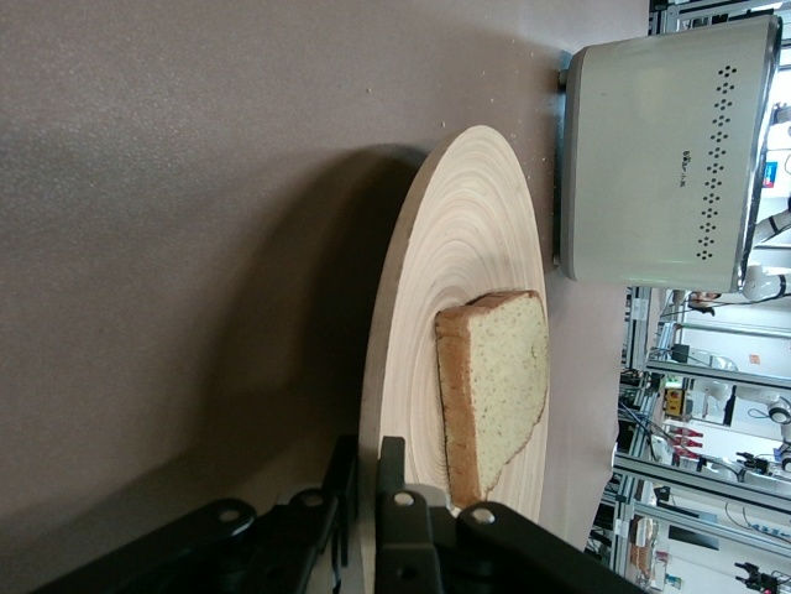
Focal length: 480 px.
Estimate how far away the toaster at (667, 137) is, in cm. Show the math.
Actual span ≈ 23.6 cm
Edge pixels: (653, 286), (677, 32)
Span in the image = √((677 − 653)² + (286 − 32)²) = 255 px
Depth = focal length × actual span / span in the image = 480 × 23.6 / 255 = 44.4 cm
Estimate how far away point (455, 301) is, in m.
0.260
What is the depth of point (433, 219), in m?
0.215
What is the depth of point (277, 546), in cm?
9.4
